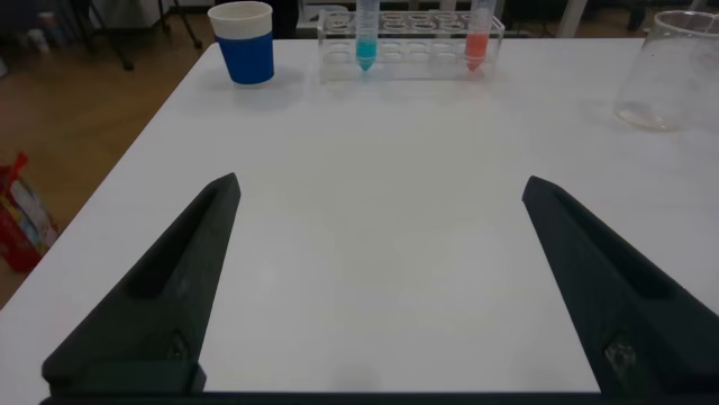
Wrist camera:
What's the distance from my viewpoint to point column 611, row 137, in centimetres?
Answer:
about 40.1 centimetres
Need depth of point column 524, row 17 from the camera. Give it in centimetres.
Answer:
about 292.8 centimetres
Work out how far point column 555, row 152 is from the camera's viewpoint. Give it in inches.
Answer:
about 15.0 inches
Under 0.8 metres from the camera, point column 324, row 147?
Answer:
yes
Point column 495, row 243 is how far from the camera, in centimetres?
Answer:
about 29.3 centimetres
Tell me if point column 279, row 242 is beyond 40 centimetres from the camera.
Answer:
no
